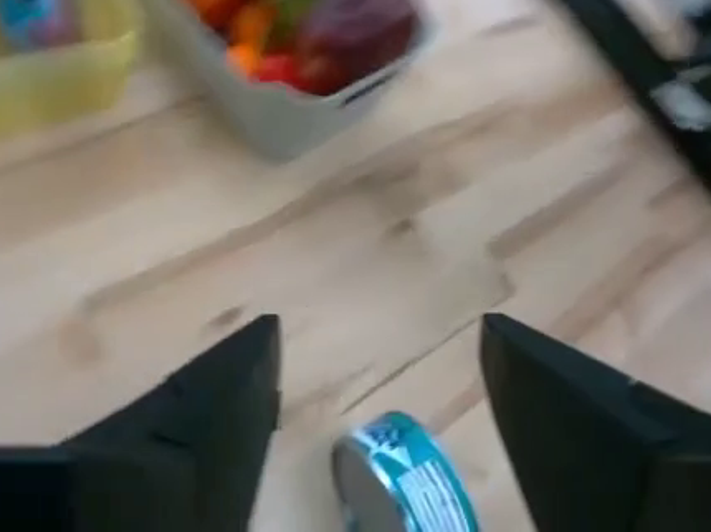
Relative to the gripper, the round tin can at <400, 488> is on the right.
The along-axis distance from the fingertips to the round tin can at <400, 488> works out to eight centimetres.
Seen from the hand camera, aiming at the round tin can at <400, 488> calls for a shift down.
